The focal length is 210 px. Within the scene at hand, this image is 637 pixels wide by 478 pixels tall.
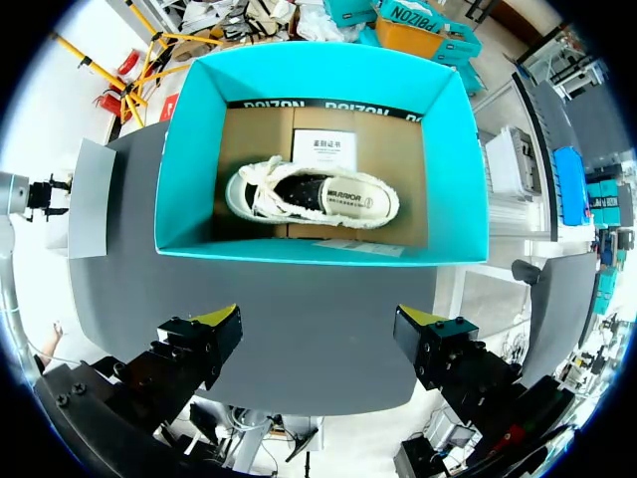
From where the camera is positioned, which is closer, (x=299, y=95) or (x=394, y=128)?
(x=299, y=95)

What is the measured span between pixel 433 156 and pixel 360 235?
19.5cm

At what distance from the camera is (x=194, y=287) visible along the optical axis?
0.348 m

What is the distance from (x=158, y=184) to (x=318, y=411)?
20.59 inches

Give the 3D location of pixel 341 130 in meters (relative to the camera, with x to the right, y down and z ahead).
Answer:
(0.040, -0.190, 0.344)

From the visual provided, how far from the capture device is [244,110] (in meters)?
0.336

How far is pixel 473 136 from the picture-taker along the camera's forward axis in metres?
0.204

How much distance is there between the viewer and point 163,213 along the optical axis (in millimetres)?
202

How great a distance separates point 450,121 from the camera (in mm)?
247

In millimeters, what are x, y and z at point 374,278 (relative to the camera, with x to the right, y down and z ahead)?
(95, 72, 351)

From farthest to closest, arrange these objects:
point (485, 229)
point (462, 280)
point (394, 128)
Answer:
point (462, 280) > point (394, 128) > point (485, 229)

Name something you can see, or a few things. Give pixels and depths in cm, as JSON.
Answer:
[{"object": "teal shoebox", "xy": [449, 149], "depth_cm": 26.5}]

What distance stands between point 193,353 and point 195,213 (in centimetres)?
27.3

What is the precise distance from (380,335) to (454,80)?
1.518 feet

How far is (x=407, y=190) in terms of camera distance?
34.3 centimetres

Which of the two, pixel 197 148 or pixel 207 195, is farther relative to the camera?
pixel 207 195

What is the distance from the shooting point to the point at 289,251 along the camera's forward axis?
0.221 meters

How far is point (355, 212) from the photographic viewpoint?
308 millimetres
